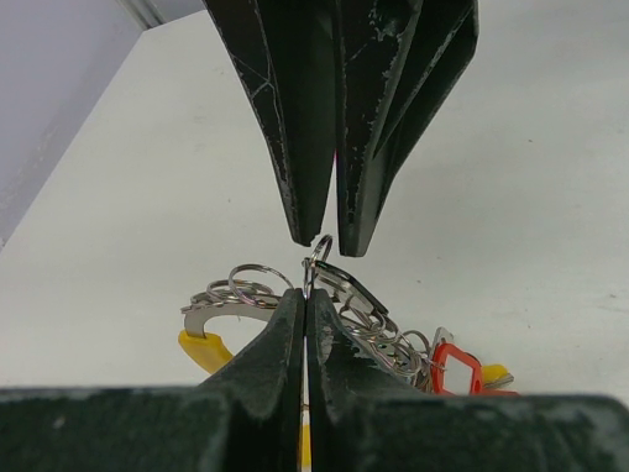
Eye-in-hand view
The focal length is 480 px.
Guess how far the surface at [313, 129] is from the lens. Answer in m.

around 0.141 metres

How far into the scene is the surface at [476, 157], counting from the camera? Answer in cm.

around 34.8 centimetres

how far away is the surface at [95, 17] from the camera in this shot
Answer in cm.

around 74.5 centimetres

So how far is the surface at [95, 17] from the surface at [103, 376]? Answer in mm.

around 604 millimetres

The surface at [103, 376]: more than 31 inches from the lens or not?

no

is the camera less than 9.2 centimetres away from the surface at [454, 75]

no

